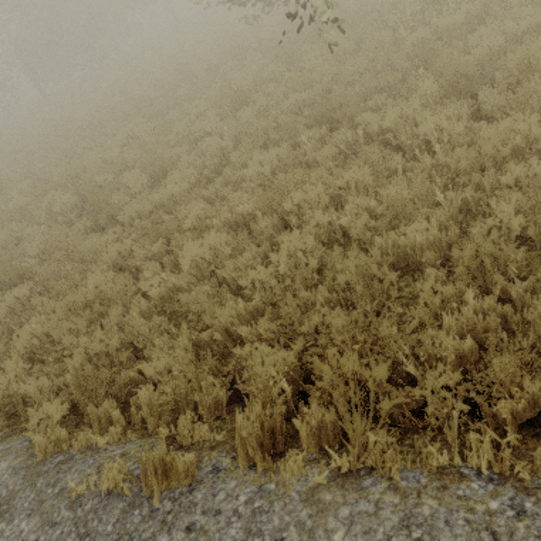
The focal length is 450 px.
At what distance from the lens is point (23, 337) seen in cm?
589

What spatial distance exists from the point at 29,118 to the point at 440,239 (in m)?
29.9

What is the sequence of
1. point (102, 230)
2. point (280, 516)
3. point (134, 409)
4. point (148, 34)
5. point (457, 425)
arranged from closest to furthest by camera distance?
1. point (280, 516)
2. point (457, 425)
3. point (134, 409)
4. point (102, 230)
5. point (148, 34)

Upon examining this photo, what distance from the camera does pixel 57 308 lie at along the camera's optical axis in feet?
19.6

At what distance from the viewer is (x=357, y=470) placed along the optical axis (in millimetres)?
3147

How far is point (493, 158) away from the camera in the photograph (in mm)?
5247

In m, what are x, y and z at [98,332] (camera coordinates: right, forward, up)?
(-1.94, 5.16, -0.68)

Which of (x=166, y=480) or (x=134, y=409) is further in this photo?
(x=134, y=409)

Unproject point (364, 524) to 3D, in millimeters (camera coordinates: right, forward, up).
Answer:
(527, 2746, -1424)

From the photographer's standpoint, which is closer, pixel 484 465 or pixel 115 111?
pixel 484 465

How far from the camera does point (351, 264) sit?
4243 millimetres

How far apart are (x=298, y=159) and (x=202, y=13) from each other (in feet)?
113

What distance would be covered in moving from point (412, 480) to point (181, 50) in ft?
76.9

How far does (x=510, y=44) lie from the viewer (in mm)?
7153

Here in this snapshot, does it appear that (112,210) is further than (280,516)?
Yes

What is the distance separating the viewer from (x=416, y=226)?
4.68 m

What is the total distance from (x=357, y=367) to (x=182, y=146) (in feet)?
23.9

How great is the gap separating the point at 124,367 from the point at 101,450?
1.16 metres

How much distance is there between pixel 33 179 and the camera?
14630 millimetres

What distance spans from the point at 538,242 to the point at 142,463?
13.0ft

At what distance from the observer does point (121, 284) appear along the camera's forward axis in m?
6.58

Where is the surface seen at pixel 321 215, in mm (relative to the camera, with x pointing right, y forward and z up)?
(617, 5514, 700)

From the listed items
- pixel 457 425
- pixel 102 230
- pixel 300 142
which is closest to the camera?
pixel 457 425
